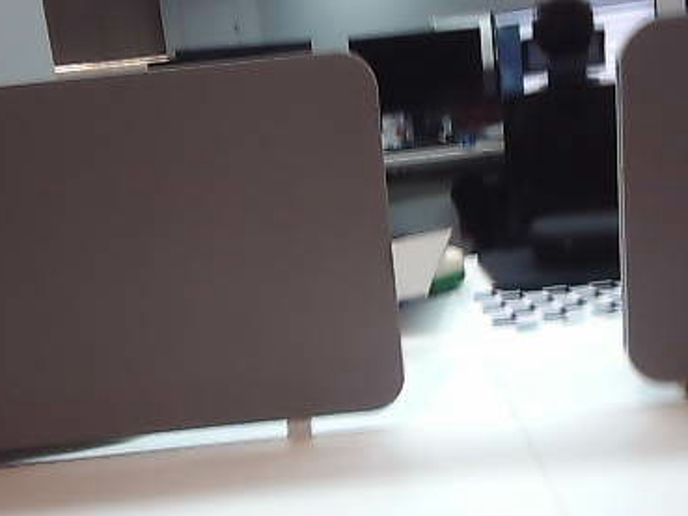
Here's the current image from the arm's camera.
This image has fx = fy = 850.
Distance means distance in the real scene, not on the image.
The straight-line distance between the spot at x=450, y=431 and the spot at x=349, y=509 is 15.7 cm.
The straight-line distance between the spot at x=319, y=213 and the spot at x=32, y=23 is 183.4 cm.
The straight-line distance between the spot at x=668, y=289 and the spot at x=547, y=358 is 20.8 cm.
The spot at x=668, y=289 appears at a camera distance of 74.4 cm.
When the spot at x=189, y=28 and the spot at x=349, y=509 are compared by camera distance, the farther is the spot at x=189, y=28.
The photo places the spot at x=319, y=213 at a depth of 72.2 cm.
